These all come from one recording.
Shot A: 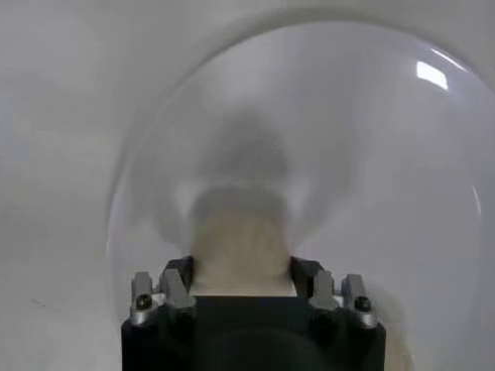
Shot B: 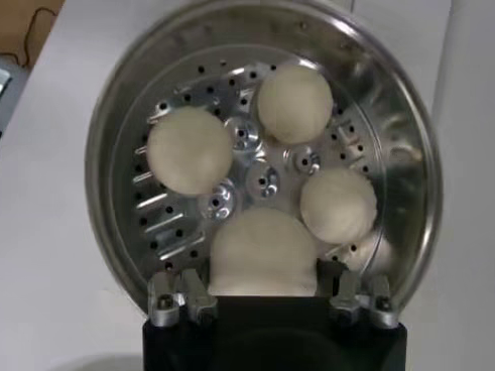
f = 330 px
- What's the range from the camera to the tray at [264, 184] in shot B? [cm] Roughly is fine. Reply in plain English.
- The depth at the tray at [264, 184] in shot B is 32 cm.
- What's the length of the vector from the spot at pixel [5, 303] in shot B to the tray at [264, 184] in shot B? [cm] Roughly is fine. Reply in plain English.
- Going straight from the spot at pixel [5, 303] in shot B to the tray at [264, 184] in shot B covers 34 cm.
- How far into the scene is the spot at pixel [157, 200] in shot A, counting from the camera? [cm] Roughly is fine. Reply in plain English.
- The spot at pixel [157, 200] in shot A has a depth from the camera of 23 cm.
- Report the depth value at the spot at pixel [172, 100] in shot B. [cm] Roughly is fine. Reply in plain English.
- The image puts the spot at pixel [172, 100] in shot B at a depth of 32 cm.
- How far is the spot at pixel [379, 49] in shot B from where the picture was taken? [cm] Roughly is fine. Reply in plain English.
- The spot at pixel [379, 49] in shot B sits 29 cm from the camera.
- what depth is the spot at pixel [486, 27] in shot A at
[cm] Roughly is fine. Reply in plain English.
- The range from the camera to the spot at pixel [486, 27] in shot A is 27 cm.
